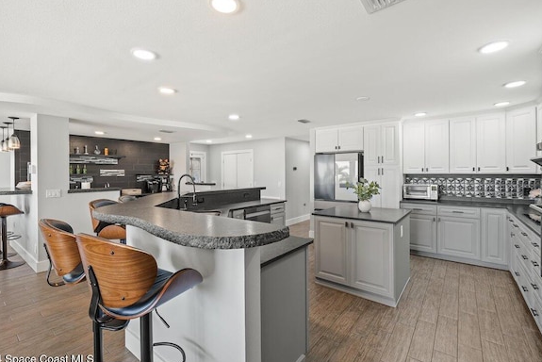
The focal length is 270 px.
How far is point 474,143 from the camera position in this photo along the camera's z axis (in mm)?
4257

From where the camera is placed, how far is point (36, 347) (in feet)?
7.03

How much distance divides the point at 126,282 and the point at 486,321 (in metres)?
3.07

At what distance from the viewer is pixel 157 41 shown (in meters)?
1.87

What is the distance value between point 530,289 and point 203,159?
7.77 meters

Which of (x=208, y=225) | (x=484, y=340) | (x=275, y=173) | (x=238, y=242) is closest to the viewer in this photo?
(x=238, y=242)

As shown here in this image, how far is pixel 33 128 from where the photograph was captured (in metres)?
3.75

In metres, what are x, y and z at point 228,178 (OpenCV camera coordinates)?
(-1.32, -0.08, 8.30)

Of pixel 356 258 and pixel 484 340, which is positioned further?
pixel 356 258

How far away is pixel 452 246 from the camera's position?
4170 mm

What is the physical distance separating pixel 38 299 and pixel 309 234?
449 centimetres

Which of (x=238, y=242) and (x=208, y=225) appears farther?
(x=208, y=225)

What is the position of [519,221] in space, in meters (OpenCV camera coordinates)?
(2.69, 0.43, 2.95)

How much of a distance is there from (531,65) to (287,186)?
528 centimetres

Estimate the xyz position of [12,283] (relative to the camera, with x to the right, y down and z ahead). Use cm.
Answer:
(-326, 129, 337)

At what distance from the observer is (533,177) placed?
4020mm

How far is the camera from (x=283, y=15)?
1588 mm

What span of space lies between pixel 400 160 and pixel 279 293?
3.93 m

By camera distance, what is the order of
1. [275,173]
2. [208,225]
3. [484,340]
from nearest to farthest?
[208,225], [484,340], [275,173]

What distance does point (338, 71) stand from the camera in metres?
2.48

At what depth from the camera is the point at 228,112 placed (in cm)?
412

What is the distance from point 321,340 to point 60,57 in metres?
3.12

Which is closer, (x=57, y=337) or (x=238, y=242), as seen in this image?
(x=238, y=242)
